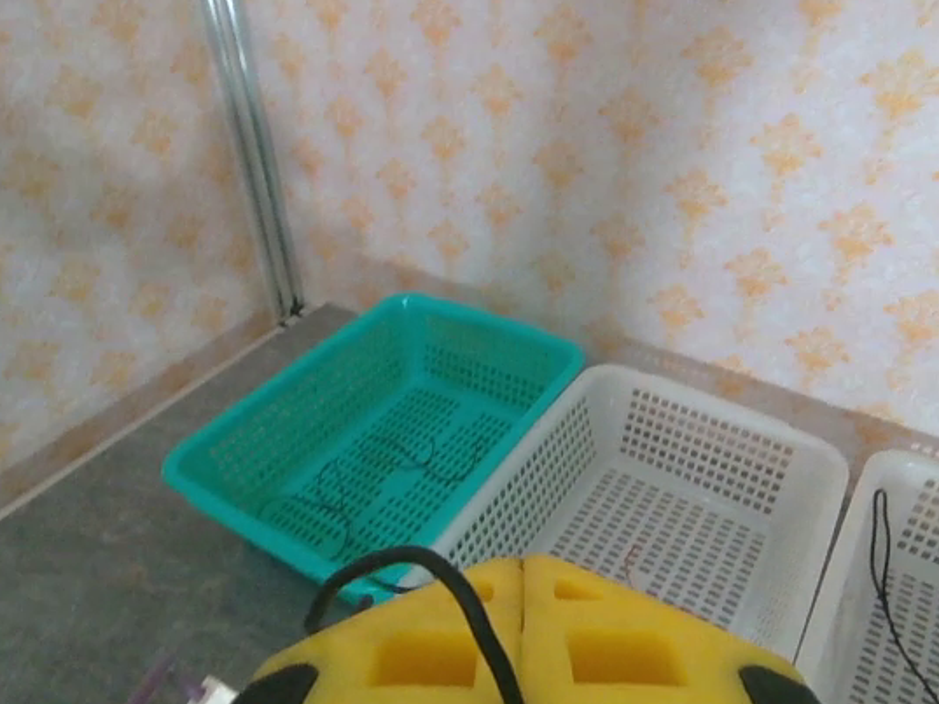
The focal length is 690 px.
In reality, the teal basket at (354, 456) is 0.354m wide.
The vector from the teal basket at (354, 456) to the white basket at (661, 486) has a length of 0.329m.
